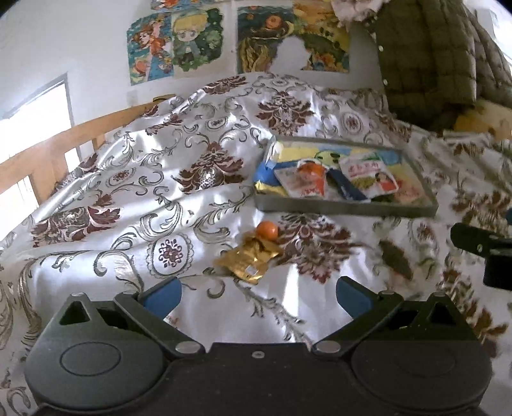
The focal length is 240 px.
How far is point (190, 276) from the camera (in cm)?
26.6
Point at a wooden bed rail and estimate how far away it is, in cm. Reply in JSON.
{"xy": [64, 140], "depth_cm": 40.7}
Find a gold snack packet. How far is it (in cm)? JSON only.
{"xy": [249, 259], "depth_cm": 30.9}
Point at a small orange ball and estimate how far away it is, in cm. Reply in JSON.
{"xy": [267, 230], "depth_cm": 35.9}
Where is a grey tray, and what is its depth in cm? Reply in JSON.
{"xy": [345, 209], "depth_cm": 39.8}
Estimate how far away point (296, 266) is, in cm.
29.4
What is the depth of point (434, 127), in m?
0.603
